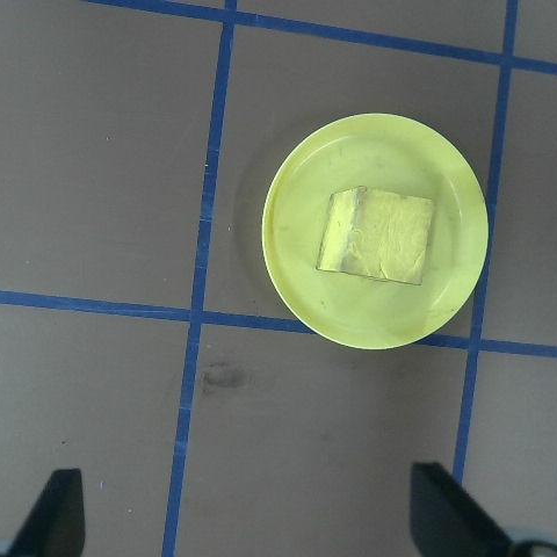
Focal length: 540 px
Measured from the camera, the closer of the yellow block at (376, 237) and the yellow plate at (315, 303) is the yellow block.
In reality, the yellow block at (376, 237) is 7.4 cm wide.
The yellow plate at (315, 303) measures 18.5 cm across.
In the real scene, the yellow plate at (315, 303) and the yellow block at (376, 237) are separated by 8.1 cm, point to point.
